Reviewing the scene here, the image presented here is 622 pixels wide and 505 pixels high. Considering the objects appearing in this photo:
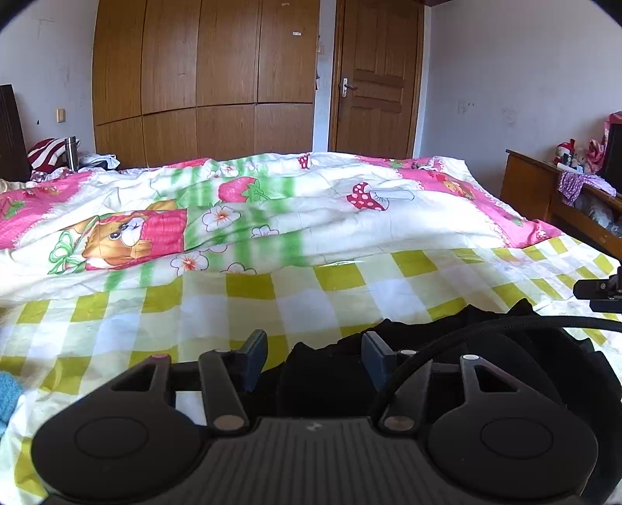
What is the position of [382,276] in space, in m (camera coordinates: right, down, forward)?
(0.084, 0.007, 0.348)

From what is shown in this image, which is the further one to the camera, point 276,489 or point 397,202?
point 397,202

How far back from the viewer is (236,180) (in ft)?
1.89

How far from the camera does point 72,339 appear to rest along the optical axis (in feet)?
0.75

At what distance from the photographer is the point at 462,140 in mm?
1991

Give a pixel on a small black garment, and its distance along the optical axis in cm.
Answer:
(427, 333), 27.9 cm

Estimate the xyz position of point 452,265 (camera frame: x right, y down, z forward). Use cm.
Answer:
(18.9, -0.7, 36.5)

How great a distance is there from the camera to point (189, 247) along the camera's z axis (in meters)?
0.38

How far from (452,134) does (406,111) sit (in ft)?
1.79

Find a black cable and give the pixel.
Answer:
(505, 324)

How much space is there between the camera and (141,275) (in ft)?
1.06

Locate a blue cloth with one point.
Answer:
[7, 392]

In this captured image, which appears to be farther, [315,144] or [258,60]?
[315,144]

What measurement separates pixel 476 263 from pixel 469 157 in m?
2.07

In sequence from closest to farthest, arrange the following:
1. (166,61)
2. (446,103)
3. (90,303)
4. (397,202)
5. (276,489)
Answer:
(276,489)
(90,303)
(397,202)
(166,61)
(446,103)

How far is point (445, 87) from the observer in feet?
6.62

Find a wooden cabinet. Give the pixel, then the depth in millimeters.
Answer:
(544, 194), 954 millimeters

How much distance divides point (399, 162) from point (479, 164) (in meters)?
1.33

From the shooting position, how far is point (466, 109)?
1853 millimetres

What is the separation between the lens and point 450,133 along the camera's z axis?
83.07 inches

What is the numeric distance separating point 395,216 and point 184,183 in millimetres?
479

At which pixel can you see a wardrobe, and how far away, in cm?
(202, 78), 147.4 cm

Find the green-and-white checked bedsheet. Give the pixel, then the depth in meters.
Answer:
(271, 306), 0.298 meters
